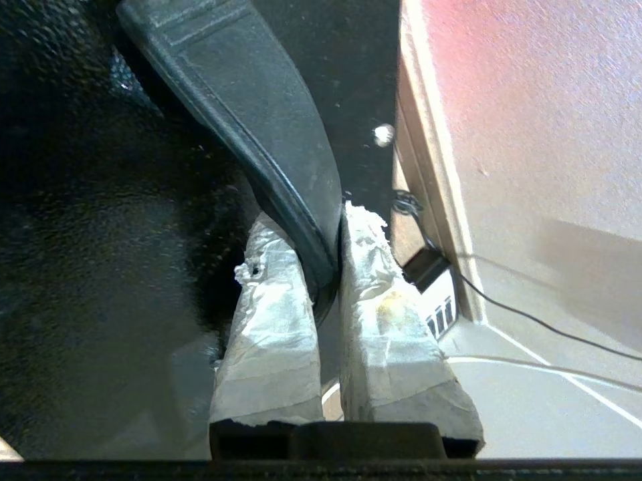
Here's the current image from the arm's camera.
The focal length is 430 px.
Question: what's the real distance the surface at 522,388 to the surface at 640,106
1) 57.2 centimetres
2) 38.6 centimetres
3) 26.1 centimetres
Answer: 1

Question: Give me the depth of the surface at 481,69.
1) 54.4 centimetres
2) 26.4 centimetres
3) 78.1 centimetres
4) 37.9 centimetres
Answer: 4

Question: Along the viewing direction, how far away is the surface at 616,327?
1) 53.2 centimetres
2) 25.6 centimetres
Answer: 1

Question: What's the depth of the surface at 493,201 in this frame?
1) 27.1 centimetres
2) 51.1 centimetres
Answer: 2

